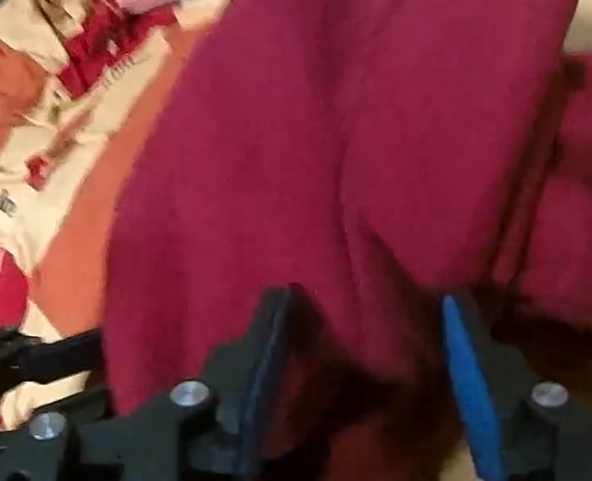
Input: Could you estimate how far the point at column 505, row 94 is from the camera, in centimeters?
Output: Approximately 12.3 cm
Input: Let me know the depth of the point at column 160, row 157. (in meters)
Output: Approximately 0.196 m
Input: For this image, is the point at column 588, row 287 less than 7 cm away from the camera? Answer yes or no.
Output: No
